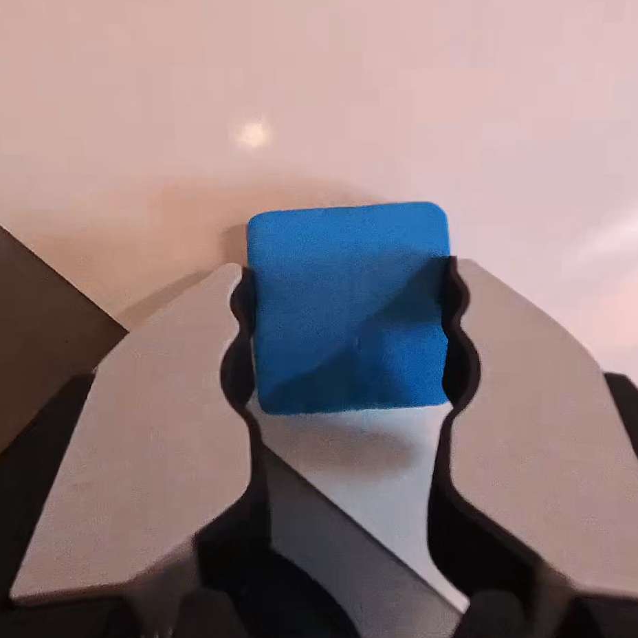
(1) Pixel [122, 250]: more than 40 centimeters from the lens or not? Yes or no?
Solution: no
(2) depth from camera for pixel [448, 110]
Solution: 14.8 centimeters
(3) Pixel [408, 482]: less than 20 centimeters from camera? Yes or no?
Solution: yes
